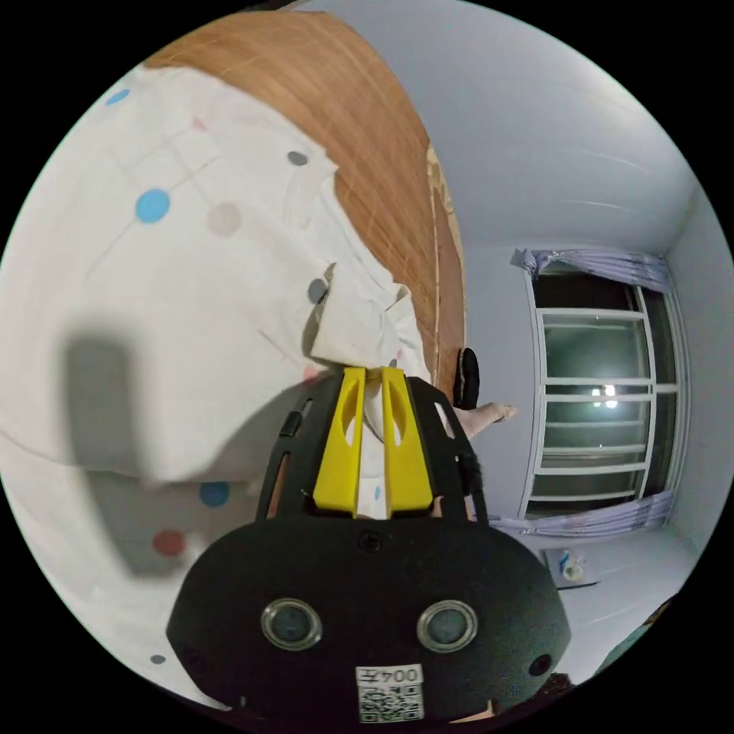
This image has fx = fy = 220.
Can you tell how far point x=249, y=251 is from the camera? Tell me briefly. It's about 14.2 cm away.
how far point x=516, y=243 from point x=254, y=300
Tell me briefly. Roughly 355.5 cm in a straight line.
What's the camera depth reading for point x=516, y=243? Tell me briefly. Maybe 231.3 cm.
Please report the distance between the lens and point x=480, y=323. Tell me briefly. Looks like 245.1 cm.
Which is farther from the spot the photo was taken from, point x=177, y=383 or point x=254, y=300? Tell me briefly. Point x=254, y=300 is farther.
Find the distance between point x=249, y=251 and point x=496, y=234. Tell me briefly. I'd say 330.4 cm.
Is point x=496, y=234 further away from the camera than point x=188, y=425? Yep.
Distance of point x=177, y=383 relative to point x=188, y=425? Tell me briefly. I get 2.9 cm.
